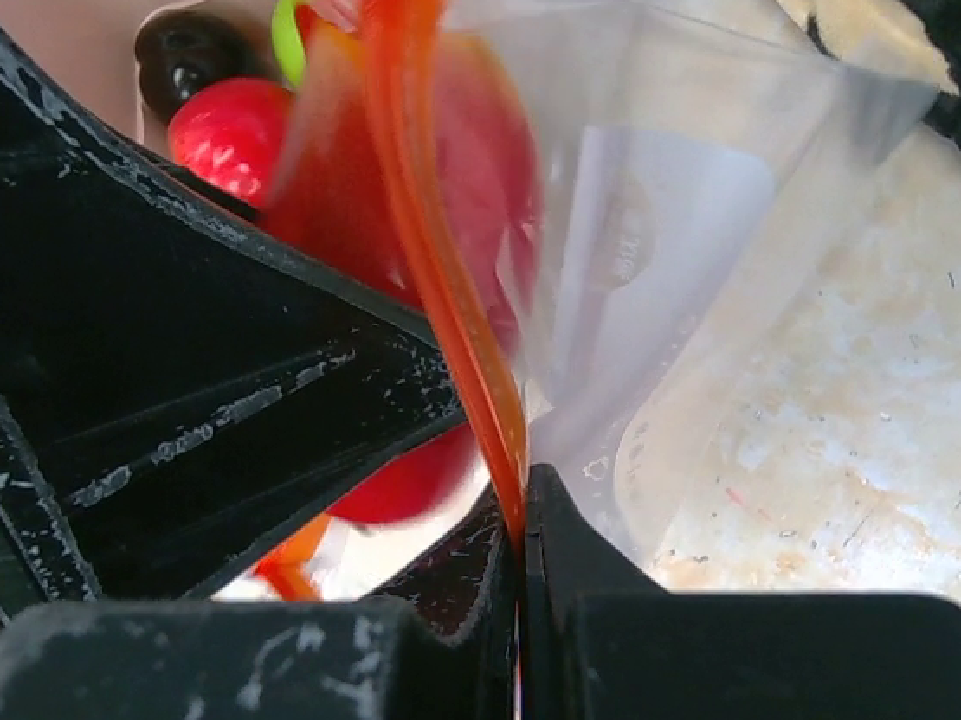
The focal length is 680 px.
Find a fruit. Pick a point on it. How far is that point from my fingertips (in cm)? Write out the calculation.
Where the fingertips would meet: at (528, 477), depth ~ 14.9 cm
Fruit: at (186, 49), depth ~ 36.4 cm
Forward = object depth - fingertip depth = 36.4 - 14.9 = 21.5 cm
Right of the fingertips ~ -19.1 cm
Down from the fingertips ~ -20.2 cm
Straight-line distance = sqrt(forward**2 + right**2 + down**2) = sqrt(21.5**2 + (-19.1)**2 + (-20.2)**2) = 35.1 cm
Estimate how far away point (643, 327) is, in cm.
33.9
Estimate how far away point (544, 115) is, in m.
0.349
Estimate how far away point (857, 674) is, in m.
0.032
